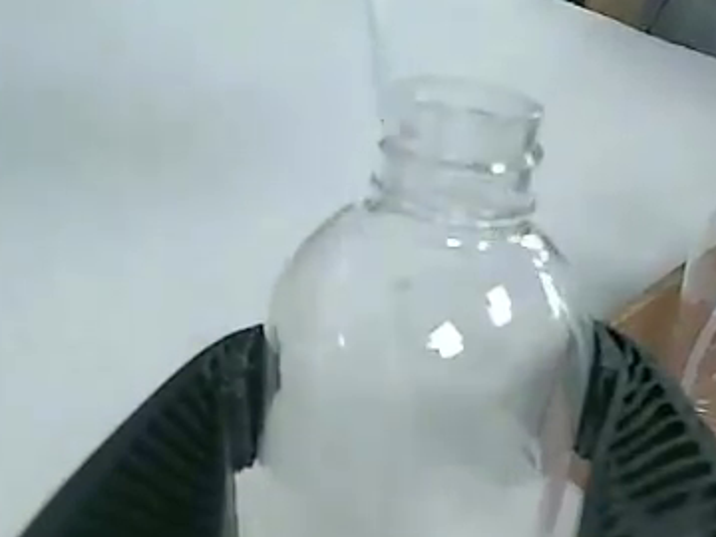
point (x=623, y=150) depth: 17 inches
depth reading for point (x=178, y=34): 21 inches
more remote of point (x=339, y=52) and point (x=187, y=148): point (x=339, y=52)
point (x=281, y=102) camera range: 19 inches
3D distance between point (x=623, y=150) and point (x=187, y=148): 9 inches
distance between point (x=339, y=52) and point (x=287, y=104): 3 inches
3D dist point (x=66, y=100) to point (x=178, y=34): 4 inches
